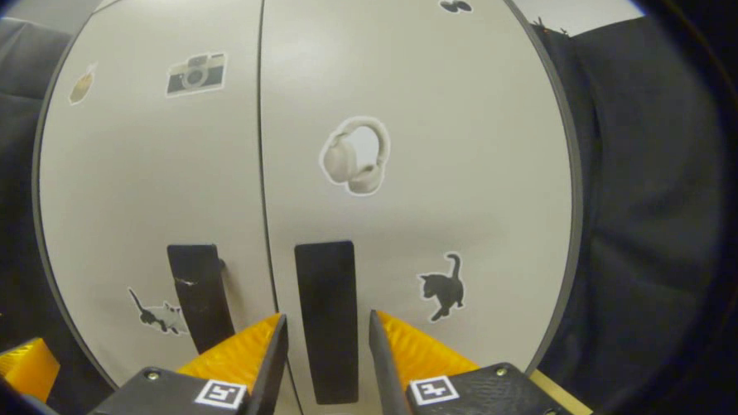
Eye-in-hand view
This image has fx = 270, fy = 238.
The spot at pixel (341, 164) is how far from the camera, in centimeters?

16.0 cm

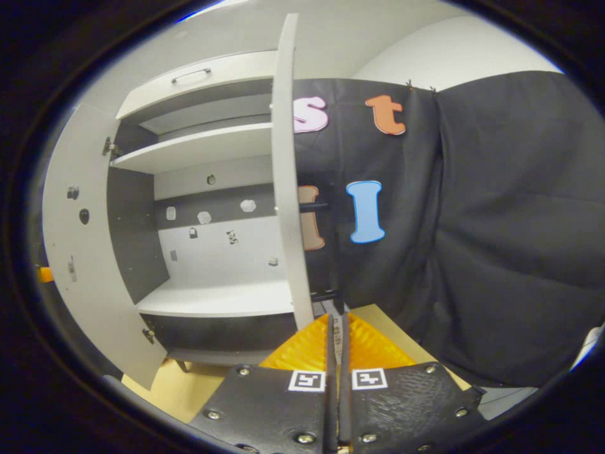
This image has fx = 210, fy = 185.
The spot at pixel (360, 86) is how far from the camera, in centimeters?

80.3 cm

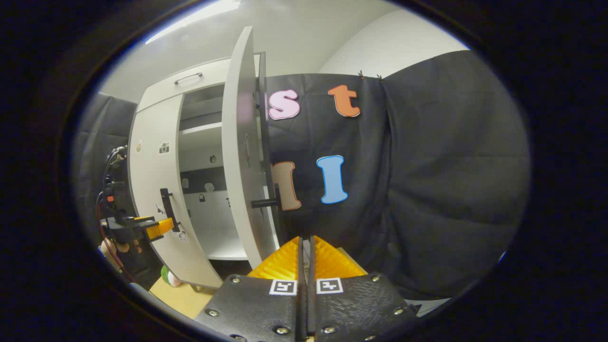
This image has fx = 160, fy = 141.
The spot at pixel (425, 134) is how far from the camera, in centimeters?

64.7 cm

